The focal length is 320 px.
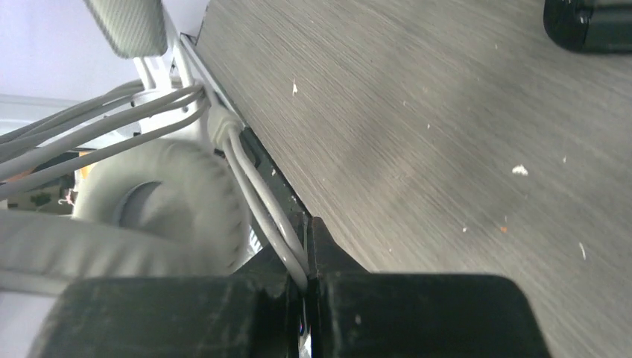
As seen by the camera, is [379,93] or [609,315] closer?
[609,315]

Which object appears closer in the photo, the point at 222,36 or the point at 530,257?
the point at 530,257

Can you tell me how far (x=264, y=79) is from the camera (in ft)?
1.54

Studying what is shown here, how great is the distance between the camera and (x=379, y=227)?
0.33m

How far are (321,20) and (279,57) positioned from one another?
84 mm

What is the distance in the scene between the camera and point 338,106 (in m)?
0.37

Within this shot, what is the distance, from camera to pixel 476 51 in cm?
25.7

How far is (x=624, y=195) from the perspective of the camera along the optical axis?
0.20 m

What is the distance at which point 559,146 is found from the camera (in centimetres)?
22.0

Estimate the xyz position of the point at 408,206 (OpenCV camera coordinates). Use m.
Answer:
(0.091, 0.022, 0.305)

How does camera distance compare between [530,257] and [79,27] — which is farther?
[79,27]

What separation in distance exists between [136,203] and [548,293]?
283mm

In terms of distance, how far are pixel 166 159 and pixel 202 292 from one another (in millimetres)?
172

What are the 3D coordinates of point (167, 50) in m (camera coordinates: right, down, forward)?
(-0.087, -0.080, 0.192)

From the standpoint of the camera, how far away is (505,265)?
0.24 metres

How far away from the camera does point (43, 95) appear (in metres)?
0.63

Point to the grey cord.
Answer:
(266, 198)

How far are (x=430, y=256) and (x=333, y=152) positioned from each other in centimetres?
15.5
